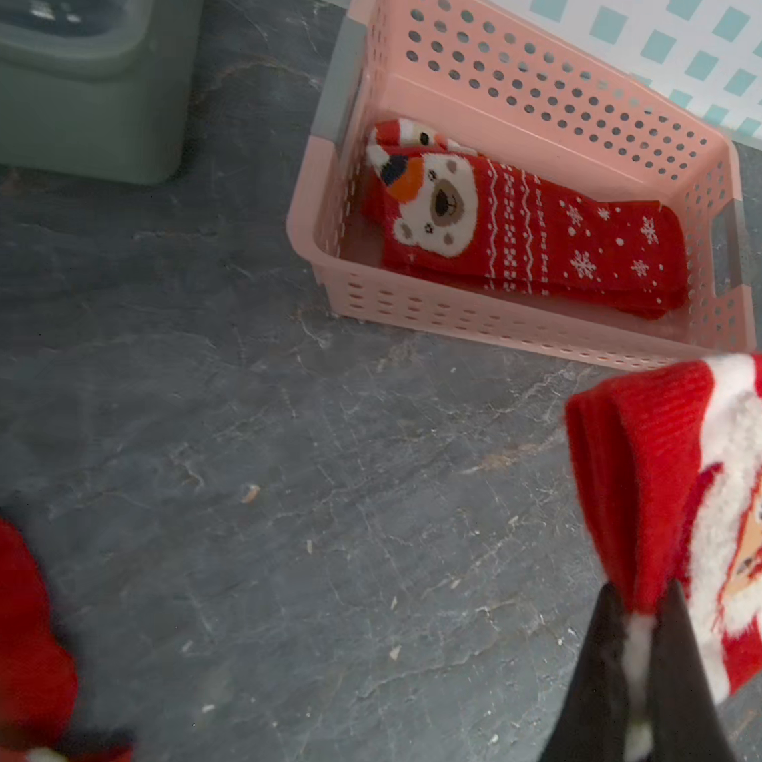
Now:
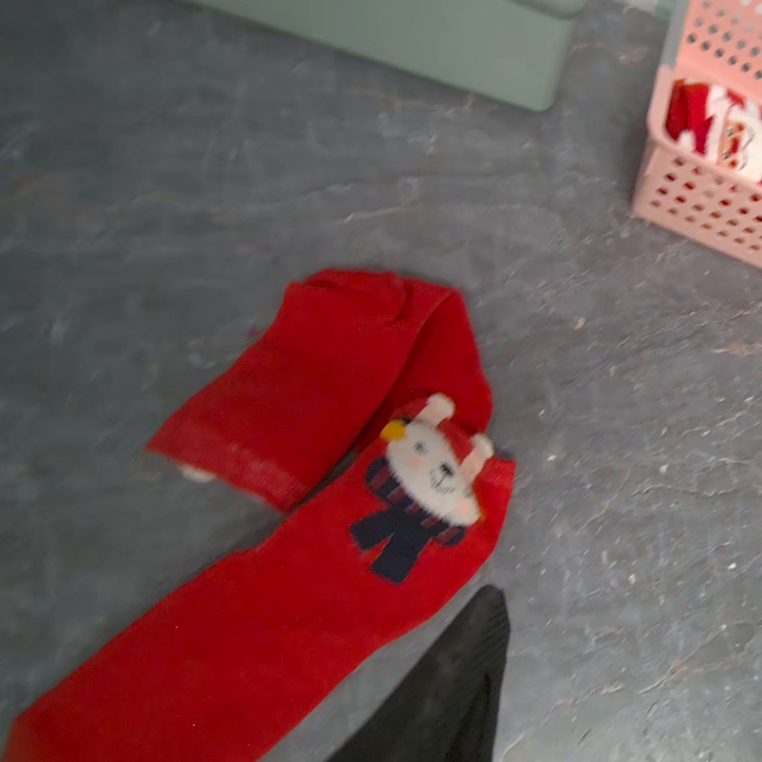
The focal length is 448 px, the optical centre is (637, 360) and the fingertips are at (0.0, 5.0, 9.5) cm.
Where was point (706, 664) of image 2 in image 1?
out of view
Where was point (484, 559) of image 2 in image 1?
out of view
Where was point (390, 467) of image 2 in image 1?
out of view
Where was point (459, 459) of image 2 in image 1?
out of view
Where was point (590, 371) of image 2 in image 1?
[273, 557]
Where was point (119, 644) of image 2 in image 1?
out of view
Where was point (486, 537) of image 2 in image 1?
out of view
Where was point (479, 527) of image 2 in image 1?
out of view
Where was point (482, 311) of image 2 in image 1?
[59, 524]
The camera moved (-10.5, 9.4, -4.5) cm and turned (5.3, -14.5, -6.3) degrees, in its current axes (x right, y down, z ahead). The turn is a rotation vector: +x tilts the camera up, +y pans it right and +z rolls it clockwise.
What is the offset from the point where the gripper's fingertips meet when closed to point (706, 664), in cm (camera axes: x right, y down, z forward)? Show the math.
Same point in image 1: out of view, so can't triangulate
Depth by eye ~ 27.6 cm
Right of the camera ~ 4.3 cm
Down from the camera ~ 17.5 cm
Offset = (right, down, depth) - fingertips = (4.3, 17.5, 27.6) - (0.0, 5.0, 9.5) = (4.3, 12.5, 18.1) cm
Would the fingertips close on that exact spot? no
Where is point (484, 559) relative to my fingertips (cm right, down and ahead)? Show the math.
Same point in image 1: out of view, so can't triangulate
Depth by eye ~ 24.7 cm
Right of the camera ~ -8.5 cm
Down from the camera ~ 10.3 cm
Offset = (right, down, depth) - fingertips = (-8.5, 10.3, 24.7) - (0.0, 5.0, 9.5) = (-8.5, 5.3, 15.2) cm
Would the fingertips close on that exact spot? no
